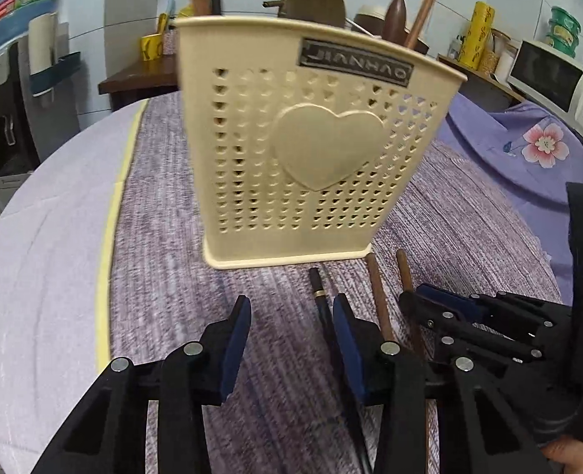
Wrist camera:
what is distance of pixel [424, 70] to the camera
Use m.
Answer: 0.087 m.
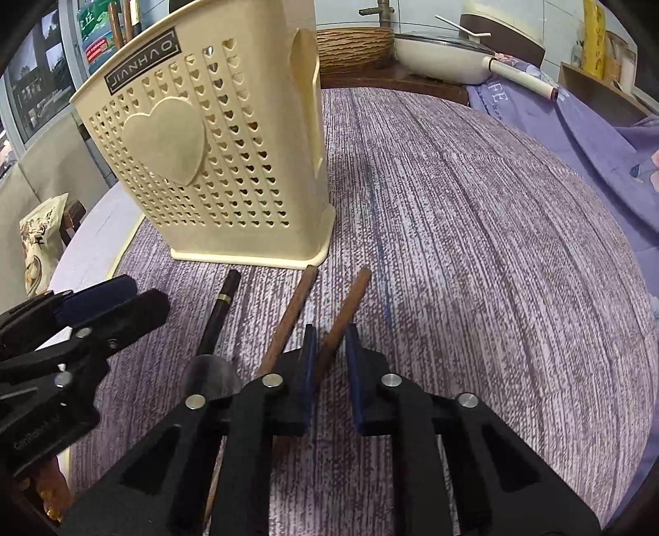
what is distance of pixel [343, 132] to the camera
Use m.
Answer: 0.278 m.
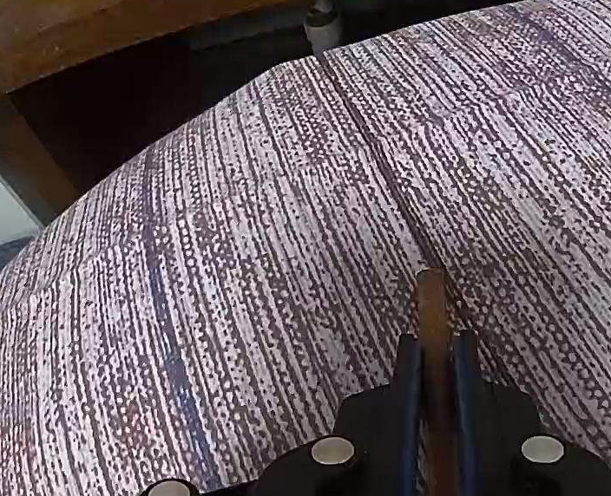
what is distance of pixel [586, 477] to the camera
Use m.
Answer: 0.061 m.
